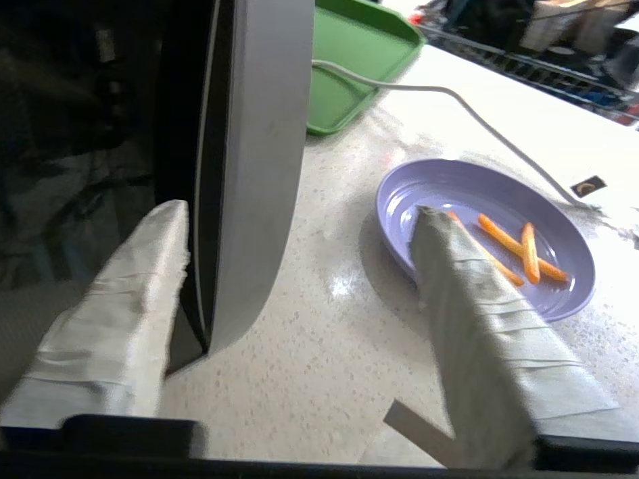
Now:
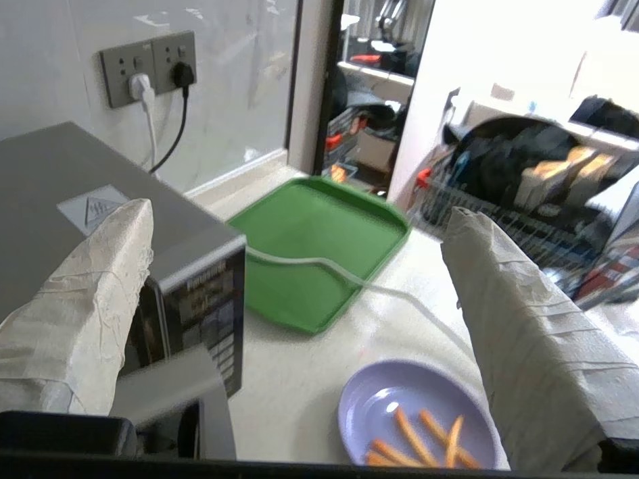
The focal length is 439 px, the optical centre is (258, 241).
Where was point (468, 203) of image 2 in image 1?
[468, 47]
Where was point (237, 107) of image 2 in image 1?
out of view
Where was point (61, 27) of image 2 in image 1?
out of view
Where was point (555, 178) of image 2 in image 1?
[573, 9]
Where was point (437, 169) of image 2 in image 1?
[429, 15]
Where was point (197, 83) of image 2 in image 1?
out of view
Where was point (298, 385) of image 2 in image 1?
[310, 191]
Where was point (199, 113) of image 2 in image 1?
out of view
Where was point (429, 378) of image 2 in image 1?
[485, 179]
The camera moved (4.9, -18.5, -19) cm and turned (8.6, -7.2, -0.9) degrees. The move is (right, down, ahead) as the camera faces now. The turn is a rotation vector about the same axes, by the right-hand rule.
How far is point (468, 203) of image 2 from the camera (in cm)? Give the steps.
Match in image 1: (468, 47)
Lens distortion: small
Without the rotation = (468, 47) rotated by (-8.6, 7.2, 0.9) degrees = (529, 115)
Shift in y = 115 − 203 = -88 px
Pixels from centre = 115 − 241 = -126 px
Depth = (focal length × move down − pixels from centre × move ahead) ÷ shift = (439 × (-18.5) − (-126) × (-19)) ÷ (-88) = (-8121.5 − 2394) ÷ (-88) = -10515.5 ÷ (-88) = 119.5 cm
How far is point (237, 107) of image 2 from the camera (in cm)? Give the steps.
Match in image 1: out of view, so can't triangulate
Depth by eye ≈ 92.6 cm
